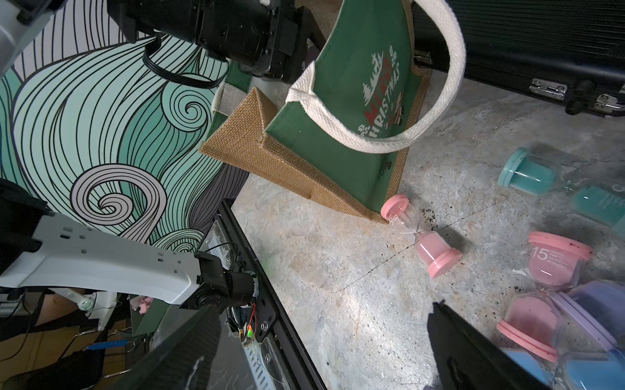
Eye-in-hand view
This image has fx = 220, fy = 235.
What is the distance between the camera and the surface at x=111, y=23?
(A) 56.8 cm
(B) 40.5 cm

(B) 40.5 cm

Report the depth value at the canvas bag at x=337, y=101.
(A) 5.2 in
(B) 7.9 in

(B) 7.9 in

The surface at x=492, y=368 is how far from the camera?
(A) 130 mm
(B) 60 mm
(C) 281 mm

(B) 60 mm

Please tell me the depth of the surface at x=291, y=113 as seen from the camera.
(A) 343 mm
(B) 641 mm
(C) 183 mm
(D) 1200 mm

(C) 183 mm

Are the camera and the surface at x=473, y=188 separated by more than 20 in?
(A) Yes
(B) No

(B) No

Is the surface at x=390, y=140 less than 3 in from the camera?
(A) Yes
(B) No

(B) No

